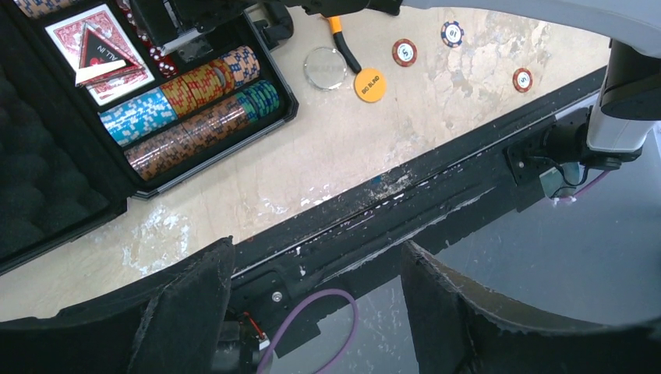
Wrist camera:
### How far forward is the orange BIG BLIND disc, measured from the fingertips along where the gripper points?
It's 35.0 cm.

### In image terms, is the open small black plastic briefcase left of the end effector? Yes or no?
Yes

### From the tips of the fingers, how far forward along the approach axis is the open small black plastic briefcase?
Close to 11.2 cm.

